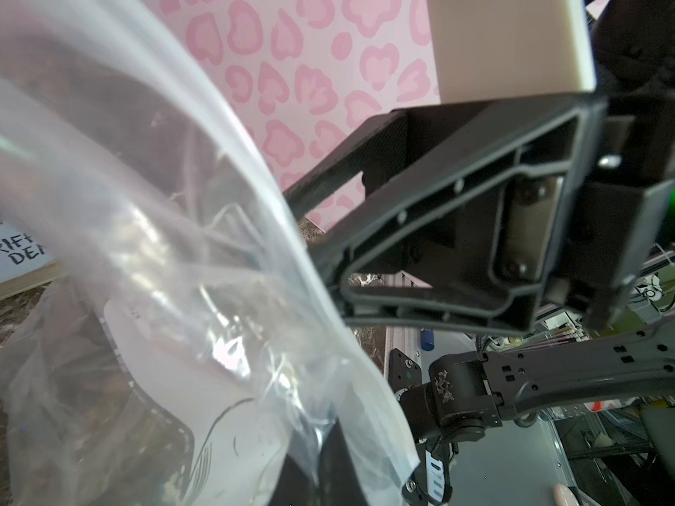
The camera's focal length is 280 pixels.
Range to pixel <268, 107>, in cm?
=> 54.3 centimetres or so.
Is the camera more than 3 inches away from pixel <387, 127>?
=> yes
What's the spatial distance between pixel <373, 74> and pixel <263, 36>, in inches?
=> Estimated: 7.8 inches.
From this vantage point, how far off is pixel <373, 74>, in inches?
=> The depth is 19.3 inches.
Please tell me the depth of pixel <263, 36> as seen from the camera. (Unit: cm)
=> Close to 47.9 centimetres.
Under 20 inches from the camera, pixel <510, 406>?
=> yes
